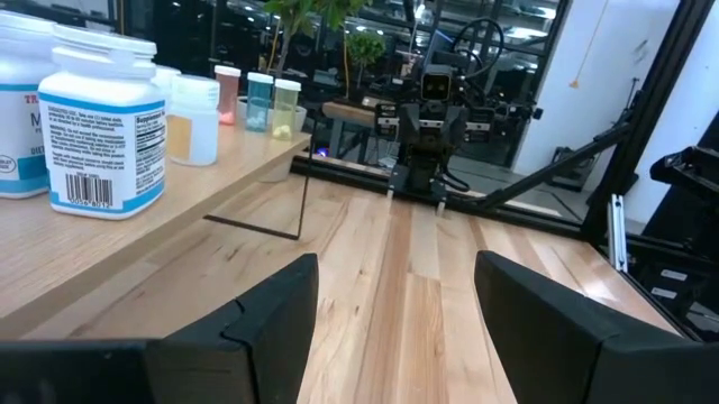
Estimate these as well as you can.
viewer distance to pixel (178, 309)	33.2 cm
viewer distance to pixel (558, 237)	72.3 cm
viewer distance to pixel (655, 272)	71.8 cm
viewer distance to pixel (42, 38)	16.4 cm
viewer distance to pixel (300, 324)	8.4 cm
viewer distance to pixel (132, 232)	16.5 cm
